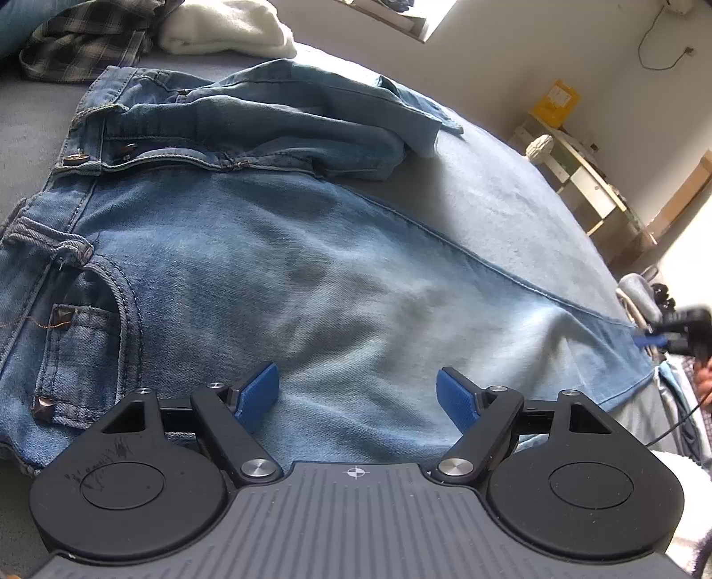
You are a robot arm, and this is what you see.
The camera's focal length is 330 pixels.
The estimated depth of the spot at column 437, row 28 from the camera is one hundred thirteen centimetres.
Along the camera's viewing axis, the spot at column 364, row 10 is one hundred eight centimetres out.
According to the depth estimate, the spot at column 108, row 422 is seven centimetres from the camera.
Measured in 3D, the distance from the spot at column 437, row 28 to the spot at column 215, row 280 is one hundred sixty-one centimetres.
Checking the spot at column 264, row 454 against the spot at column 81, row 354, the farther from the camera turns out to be the spot at column 81, row 354.
